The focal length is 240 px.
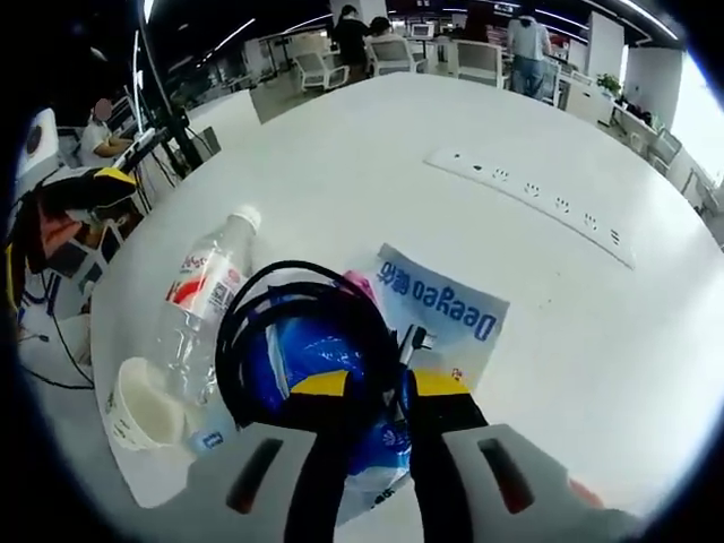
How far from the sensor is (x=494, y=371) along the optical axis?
0.129 m

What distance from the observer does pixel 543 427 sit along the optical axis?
0.098 metres

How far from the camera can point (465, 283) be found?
0.169 metres

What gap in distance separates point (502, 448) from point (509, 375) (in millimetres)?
98

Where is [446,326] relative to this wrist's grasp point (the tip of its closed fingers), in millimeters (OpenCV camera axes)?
(32, -17, 9)

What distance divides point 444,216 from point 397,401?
16.3 cm

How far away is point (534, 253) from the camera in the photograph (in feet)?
0.576

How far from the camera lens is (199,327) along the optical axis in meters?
0.124

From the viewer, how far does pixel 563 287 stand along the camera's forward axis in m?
0.153

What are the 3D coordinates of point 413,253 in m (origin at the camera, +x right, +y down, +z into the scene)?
(0.031, -0.007, 0.190)

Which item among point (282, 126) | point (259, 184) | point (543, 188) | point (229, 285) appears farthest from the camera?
point (282, 126)

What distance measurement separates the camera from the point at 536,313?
146 millimetres

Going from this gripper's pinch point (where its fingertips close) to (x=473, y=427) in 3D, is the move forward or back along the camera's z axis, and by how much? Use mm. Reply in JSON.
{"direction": "back", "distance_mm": 71}

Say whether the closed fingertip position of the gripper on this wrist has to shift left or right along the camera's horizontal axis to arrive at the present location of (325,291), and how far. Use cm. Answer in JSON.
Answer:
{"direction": "left", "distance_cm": 4.1}

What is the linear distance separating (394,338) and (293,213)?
176mm

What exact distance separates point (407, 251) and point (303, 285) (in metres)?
0.088

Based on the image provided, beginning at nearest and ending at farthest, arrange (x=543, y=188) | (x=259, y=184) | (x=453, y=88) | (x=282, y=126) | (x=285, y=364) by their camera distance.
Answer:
1. (x=285, y=364)
2. (x=543, y=188)
3. (x=259, y=184)
4. (x=282, y=126)
5. (x=453, y=88)

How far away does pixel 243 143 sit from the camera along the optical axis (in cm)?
41.2

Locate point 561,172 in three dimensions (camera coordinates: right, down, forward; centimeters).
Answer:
(26.8, -13.0, 24.5)

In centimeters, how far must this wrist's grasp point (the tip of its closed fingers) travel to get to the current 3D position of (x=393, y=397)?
2.8

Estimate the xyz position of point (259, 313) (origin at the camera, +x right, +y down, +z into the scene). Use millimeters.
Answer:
(-72, 32, 134)

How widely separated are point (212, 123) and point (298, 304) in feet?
6.267

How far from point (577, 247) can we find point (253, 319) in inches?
11.17

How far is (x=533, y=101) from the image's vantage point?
47.0 centimetres

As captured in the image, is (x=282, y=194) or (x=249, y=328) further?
(x=282, y=194)

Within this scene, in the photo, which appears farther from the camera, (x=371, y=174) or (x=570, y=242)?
(x=371, y=174)
